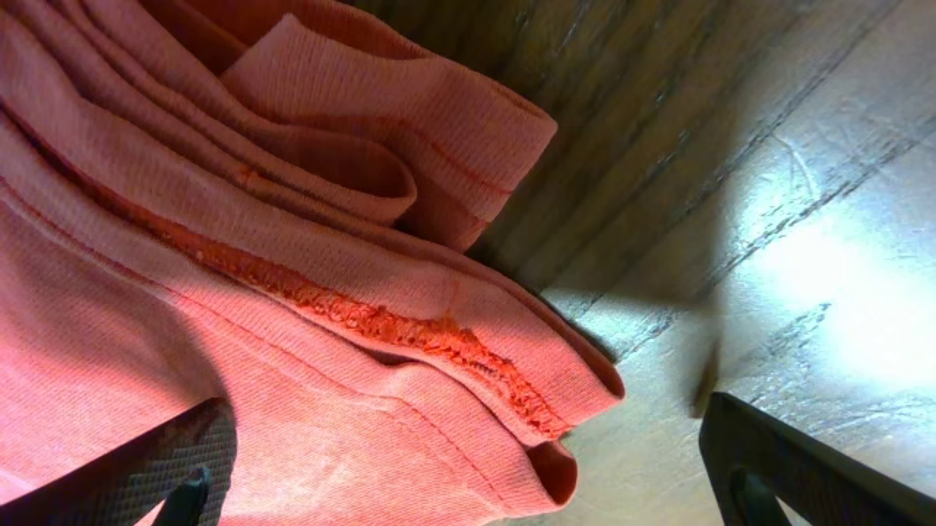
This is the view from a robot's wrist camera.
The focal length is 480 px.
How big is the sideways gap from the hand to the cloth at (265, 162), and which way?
1 in to the left.
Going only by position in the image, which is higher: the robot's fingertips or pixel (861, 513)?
The robot's fingertips.
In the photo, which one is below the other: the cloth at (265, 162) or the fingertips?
The fingertips.
